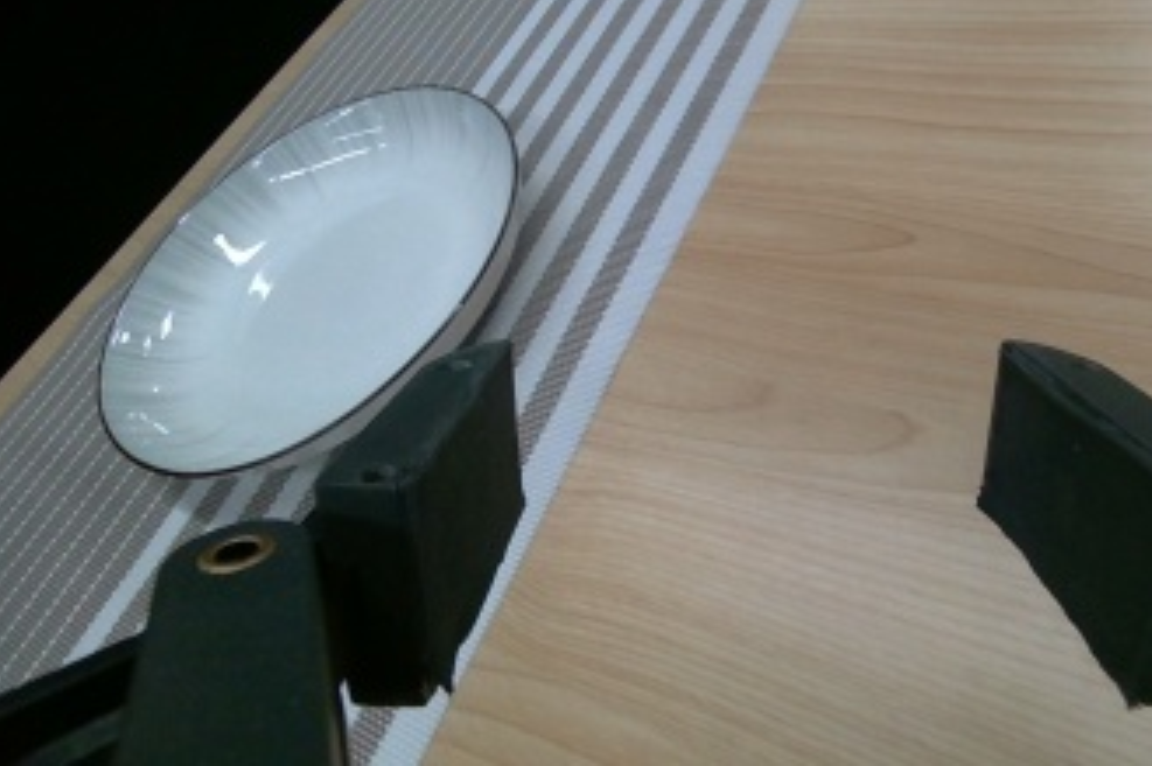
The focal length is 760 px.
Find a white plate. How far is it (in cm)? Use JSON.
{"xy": [320, 281], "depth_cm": 32.2}
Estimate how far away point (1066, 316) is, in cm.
20.1
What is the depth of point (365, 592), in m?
0.07
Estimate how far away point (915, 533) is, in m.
0.18
